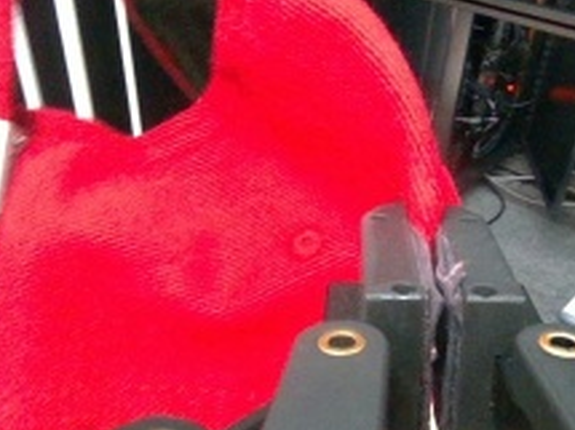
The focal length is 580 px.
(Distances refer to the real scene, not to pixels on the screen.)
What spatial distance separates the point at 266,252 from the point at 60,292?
45 mm

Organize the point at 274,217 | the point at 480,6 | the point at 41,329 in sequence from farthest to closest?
the point at 480,6 → the point at 274,217 → the point at 41,329

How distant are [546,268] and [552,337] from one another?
5.766ft

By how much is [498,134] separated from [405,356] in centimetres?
211.8

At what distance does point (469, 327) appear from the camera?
7.6 centimetres

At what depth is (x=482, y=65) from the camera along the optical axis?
1.893 metres

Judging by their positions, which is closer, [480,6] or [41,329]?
[41,329]

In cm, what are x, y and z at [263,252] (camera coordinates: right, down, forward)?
(-0.5, 0.9, 14.0)

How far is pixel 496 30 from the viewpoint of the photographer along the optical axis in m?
1.896

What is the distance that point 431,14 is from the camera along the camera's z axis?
1608 mm

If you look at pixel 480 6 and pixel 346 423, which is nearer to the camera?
pixel 346 423

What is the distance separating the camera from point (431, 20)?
5.302ft

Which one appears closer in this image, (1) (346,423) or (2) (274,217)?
(1) (346,423)

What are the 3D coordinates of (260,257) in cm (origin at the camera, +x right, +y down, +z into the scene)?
(-0.6, 1.0, 14.0)

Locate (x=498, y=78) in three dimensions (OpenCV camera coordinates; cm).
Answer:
(74.3, -47.9, 197.2)

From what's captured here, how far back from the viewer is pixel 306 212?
0.139 meters

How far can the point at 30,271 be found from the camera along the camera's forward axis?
0.135m

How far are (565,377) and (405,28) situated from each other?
1.753m

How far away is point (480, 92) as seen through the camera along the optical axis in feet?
6.114

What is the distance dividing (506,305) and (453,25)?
5.428ft

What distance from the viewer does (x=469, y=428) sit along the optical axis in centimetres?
7.9

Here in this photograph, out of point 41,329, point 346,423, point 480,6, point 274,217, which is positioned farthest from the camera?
point 480,6

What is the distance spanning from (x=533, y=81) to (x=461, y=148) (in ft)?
1.242
